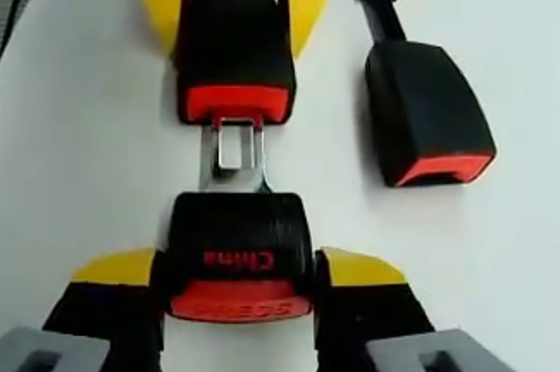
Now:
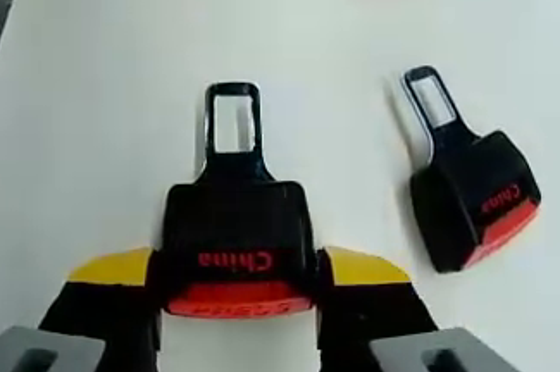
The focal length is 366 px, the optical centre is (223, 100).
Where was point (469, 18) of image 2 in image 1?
[510, 244]
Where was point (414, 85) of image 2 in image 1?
out of view
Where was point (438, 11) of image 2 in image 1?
[478, 245]
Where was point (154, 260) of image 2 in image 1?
on the gripper
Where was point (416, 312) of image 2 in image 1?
on the gripper
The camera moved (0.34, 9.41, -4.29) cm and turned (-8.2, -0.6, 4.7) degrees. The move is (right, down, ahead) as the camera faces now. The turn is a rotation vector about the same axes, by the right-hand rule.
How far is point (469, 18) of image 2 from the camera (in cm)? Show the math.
In image 1: (510, 244)
Lens distortion: too large to triangulate
Depth ≈ 18.7 cm
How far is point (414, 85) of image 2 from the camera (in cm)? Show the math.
In image 1: out of view, so can't triangulate
Depth ≈ 15.4 cm
